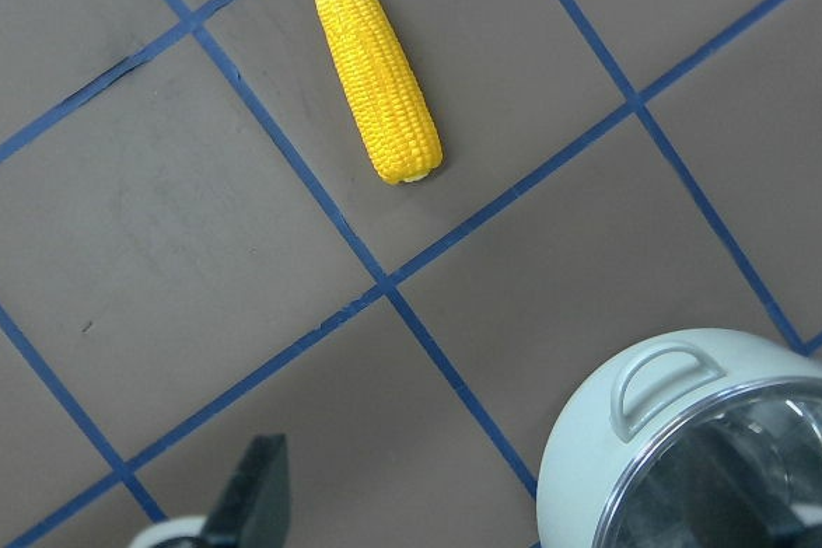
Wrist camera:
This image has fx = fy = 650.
Q: An arrow drawn on the photo from the corn to the lid points which way horizontally, right or left?
[A] right
[B] left
A: A
Q: Suppose another picture is butted against this photo's right edge. Is the lid nearer that shared border than the opposite edge?
[A] yes
[B] no
A: A
Q: With y growing downward, would a filter keeping objects whose y is smaller than the y of the lid keep the corn?
[A] yes
[B] no
A: A
Q: Suppose the picture is rotated 180 degrees. Which side of the gripper would the corn then be on, right or left?
[A] left
[B] right
A: B
